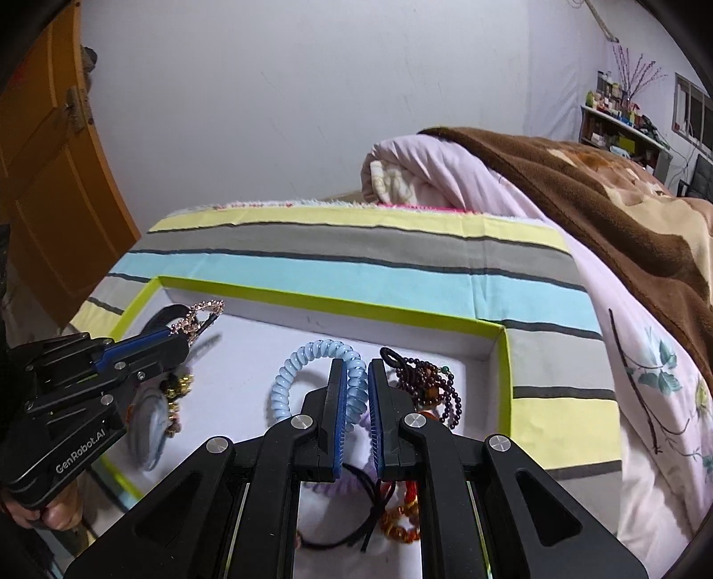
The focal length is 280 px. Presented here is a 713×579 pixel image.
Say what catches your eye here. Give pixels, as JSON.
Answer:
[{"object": "dark bead bracelet", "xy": [430, 383]}, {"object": "light-blue spiral hair tie", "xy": [312, 361]}]

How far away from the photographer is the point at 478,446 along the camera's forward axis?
6.7cm

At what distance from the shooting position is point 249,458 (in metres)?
0.064

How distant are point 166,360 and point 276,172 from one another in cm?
114.5

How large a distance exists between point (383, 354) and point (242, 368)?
0.321ft

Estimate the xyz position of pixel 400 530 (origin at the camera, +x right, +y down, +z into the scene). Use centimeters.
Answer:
(2.1, 10.7, 9.2)

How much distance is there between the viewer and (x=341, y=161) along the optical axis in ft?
3.689

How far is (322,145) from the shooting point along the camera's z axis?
104.9 cm

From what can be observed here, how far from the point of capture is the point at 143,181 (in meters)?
0.879

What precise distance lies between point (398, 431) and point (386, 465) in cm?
1.4

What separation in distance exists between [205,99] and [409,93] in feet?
2.857

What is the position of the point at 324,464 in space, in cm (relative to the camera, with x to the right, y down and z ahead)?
(-0.8, 4.4, 6.3)

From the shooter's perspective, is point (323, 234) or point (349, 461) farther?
point (323, 234)

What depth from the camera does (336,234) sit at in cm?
26.0

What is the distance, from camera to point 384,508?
9.7 cm

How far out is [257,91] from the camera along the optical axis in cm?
80.5

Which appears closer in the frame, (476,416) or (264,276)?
(476,416)

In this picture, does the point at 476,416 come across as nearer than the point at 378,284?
Yes
